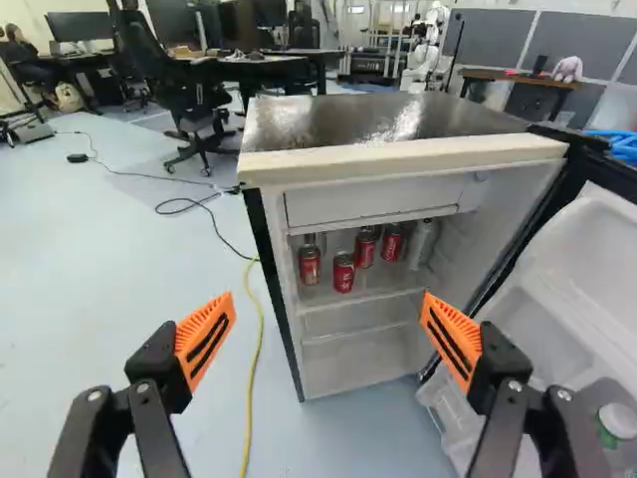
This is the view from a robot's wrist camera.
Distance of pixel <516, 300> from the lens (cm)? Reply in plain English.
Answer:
The distance between the lens and pixel <516, 300> is 40.2 cm.
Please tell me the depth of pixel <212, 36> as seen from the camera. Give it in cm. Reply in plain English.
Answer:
Relative to the camera, pixel <212, 36> sits at a depth of 204.0 cm.
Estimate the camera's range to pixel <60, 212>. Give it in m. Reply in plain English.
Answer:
From the lens, pixel <60, 212> is about 1.599 m away.
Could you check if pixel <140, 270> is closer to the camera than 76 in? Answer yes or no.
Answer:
yes
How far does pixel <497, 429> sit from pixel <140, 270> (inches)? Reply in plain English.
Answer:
Measured in 3D, the distance from pixel <140, 270> to pixel <497, 429> is 59.3 in.
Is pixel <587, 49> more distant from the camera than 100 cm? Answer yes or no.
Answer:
yes
